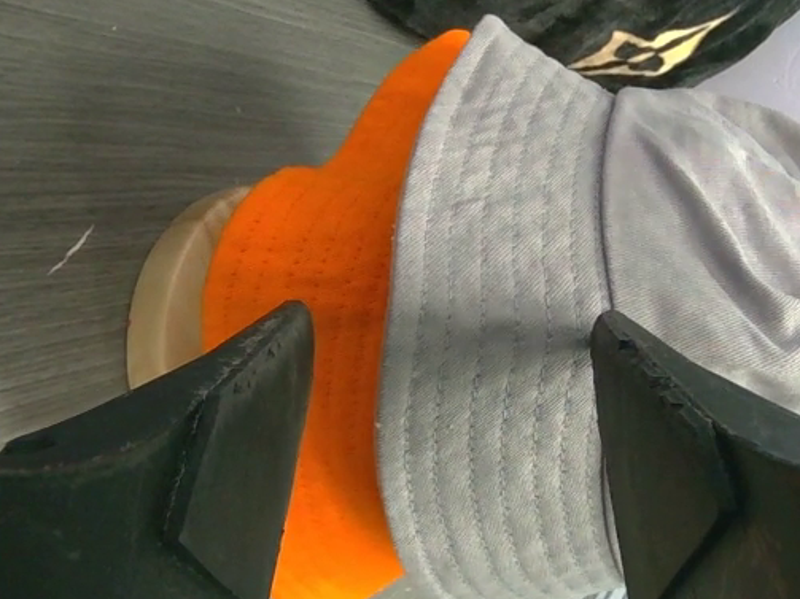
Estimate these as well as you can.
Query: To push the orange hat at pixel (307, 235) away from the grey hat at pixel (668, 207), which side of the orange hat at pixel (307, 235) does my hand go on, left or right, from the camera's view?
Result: right
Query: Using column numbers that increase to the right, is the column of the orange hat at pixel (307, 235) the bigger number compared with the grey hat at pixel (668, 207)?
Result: no
